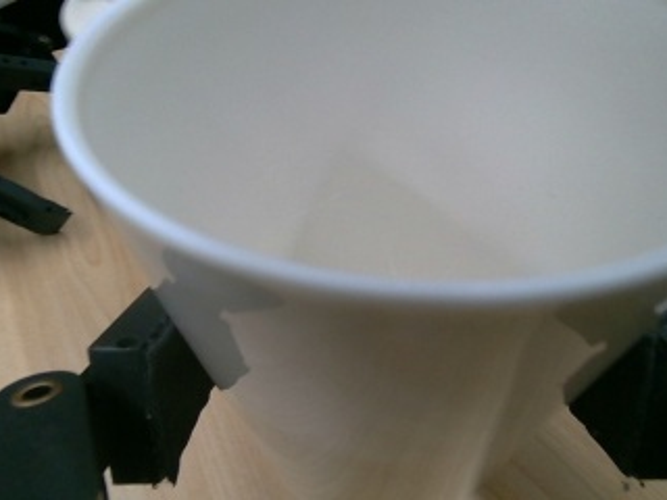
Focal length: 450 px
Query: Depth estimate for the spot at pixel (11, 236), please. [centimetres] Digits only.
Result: 25.8
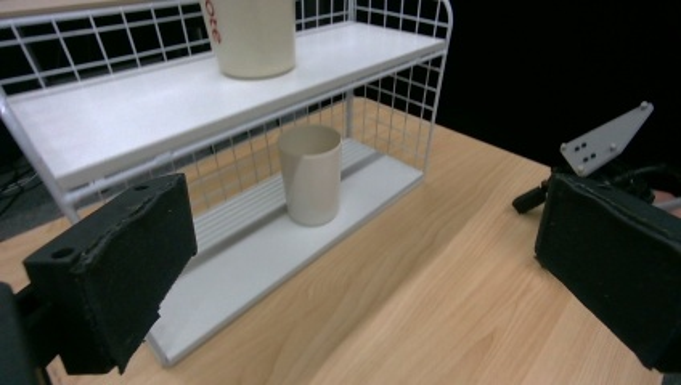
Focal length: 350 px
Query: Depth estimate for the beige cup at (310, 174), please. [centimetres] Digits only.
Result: 36.8
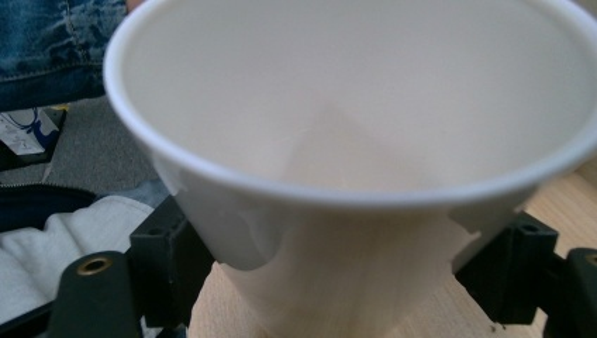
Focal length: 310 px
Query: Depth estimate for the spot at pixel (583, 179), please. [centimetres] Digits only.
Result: 16.6
